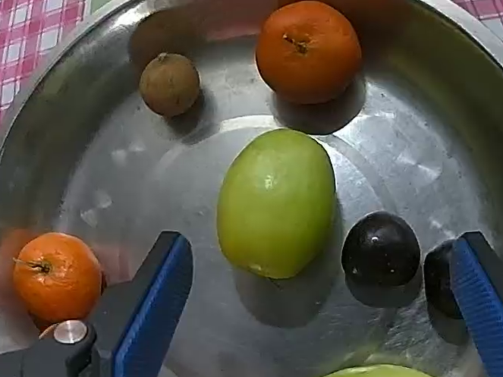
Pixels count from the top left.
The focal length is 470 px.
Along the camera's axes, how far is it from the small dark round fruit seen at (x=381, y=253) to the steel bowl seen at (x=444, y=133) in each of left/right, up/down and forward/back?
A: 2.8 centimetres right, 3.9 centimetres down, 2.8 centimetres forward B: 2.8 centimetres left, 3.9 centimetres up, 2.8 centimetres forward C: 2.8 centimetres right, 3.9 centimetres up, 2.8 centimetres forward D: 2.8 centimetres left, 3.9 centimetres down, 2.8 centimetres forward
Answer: C
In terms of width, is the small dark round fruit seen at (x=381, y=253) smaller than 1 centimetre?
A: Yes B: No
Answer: B
